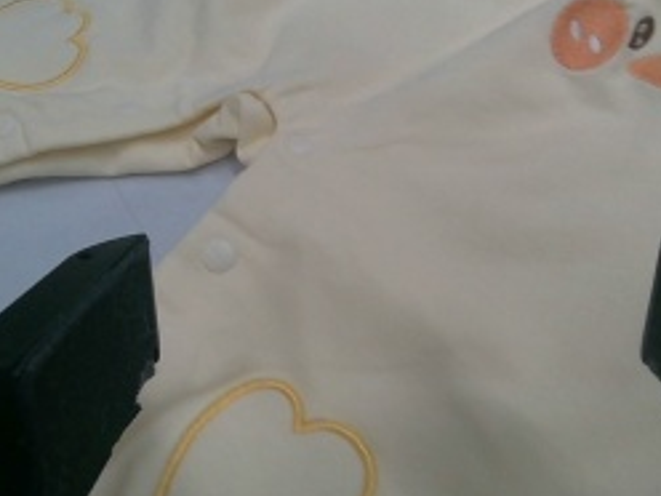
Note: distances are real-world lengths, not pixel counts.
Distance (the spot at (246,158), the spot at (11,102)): 0.098 m
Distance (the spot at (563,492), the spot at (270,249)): 0.100 m
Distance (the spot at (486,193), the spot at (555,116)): 0.042 m
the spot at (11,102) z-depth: 0.219 m
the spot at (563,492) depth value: 0.143 m
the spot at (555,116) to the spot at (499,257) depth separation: 0.026 m
